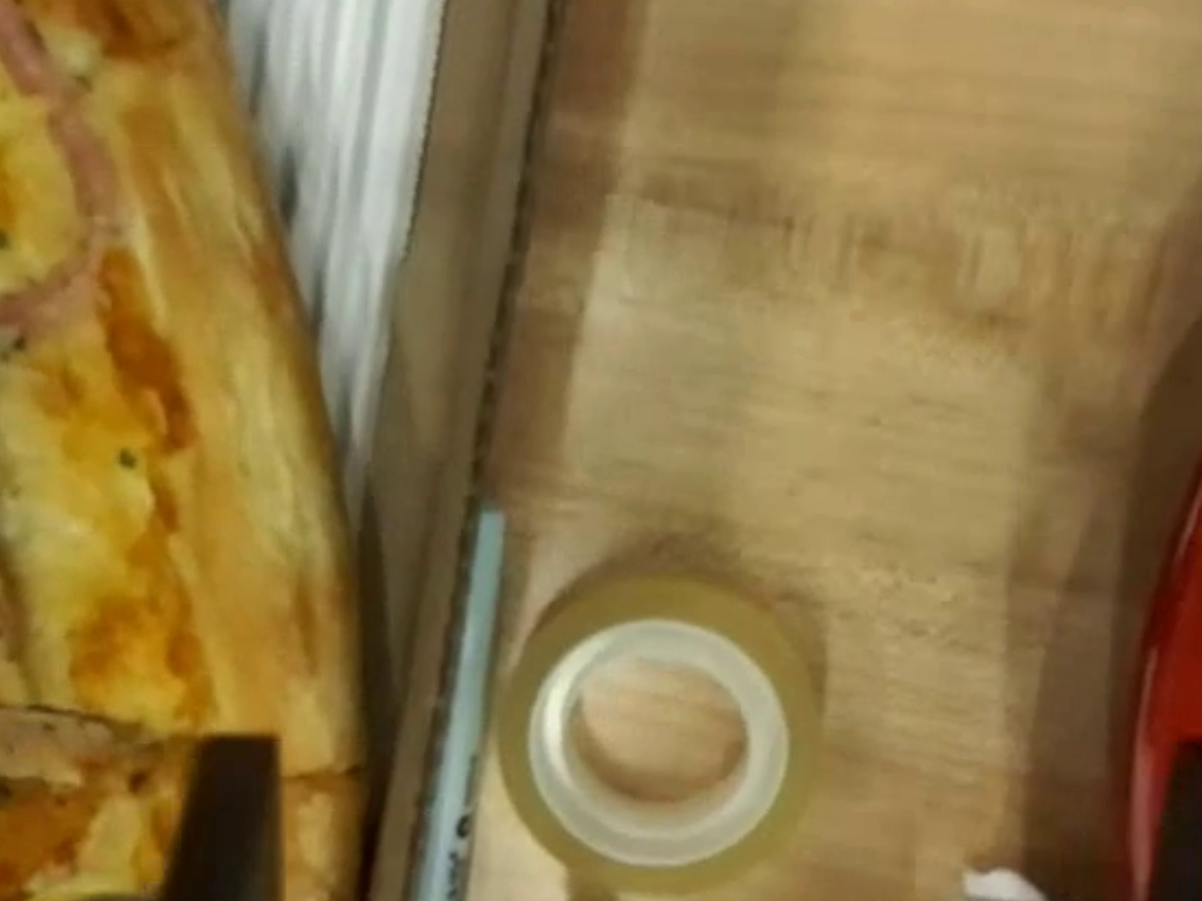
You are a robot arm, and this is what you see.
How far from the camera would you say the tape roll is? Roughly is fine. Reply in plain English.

Roughly 9 inches.

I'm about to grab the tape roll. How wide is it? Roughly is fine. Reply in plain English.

2 inches wide.

